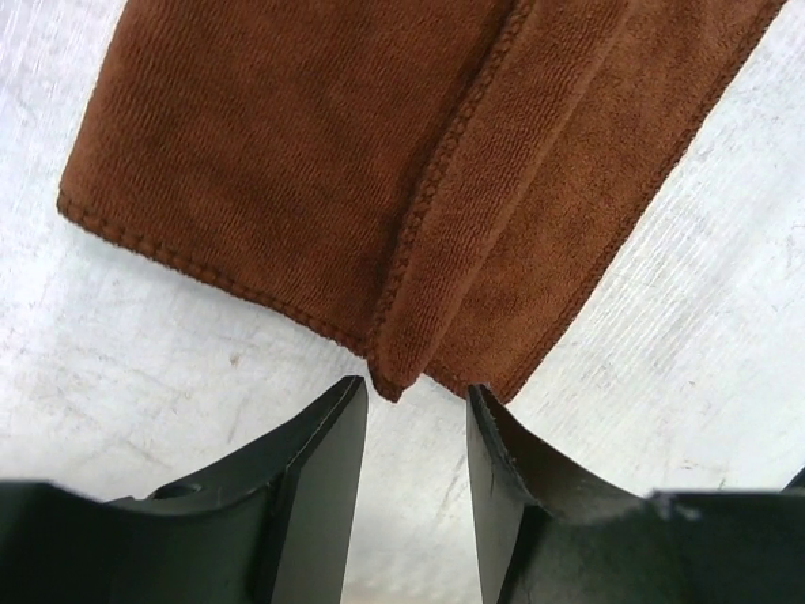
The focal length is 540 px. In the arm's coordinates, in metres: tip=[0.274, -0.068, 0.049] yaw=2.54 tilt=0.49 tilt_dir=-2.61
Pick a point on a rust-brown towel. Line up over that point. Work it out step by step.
Rust-brown towel: pixel (418, 177)
Going straight down, the gripper lands at: (408, 375)
Offset right in the image ≈ 0.007 m
Offset up in the image ≈ 0.053 m
Image right, in the arm's axes = (cos(yaw), sin(yaw)) = (cos(2.54), sin(2.54)) = (-0.824, 0.566)
Image up, in the arm's axes = (-sin(yaw), cos(yaw)) = (-0.566, -0.824)
Move = offset right × image right + offset up × image up = 0.007 × (-0.824, 0.566) + 0.053 × (-0.566, -0.824) = (-0.036, -0.040) m
Target = tip + move = (0.274, -0.068) + (-0.036, -0.040) = (0.238, -0.108) m
Length of the move = √((-0.036)² + (-0.040)²) = 0.054 m
Lined up before moving (within 0.02 m)? 0.054 ≥ 0.02, so no
